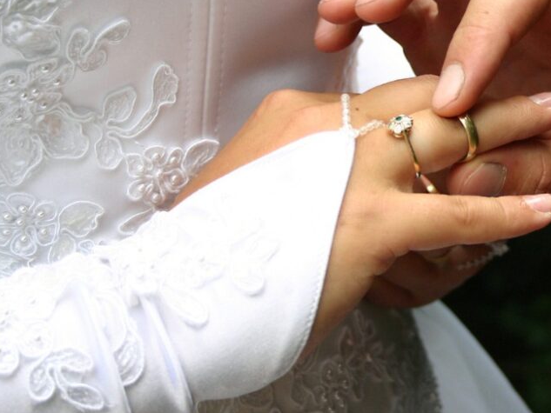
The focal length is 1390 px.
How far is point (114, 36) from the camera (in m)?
0.41
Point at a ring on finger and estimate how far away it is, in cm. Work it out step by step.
Location: (403, 132)
Edge pixels: (396, 116), (430, 193)
Size in the image = sqrt((430 - 396)^2 + (193 - 116)^2) = 84 px
Actual size: about 2.5 cm
Distance from the camera = focal length * actual size / size in the image = 1390 * 2.5 / 84 = 41.4 cm
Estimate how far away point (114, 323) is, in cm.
38.3
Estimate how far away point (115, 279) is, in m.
0.39
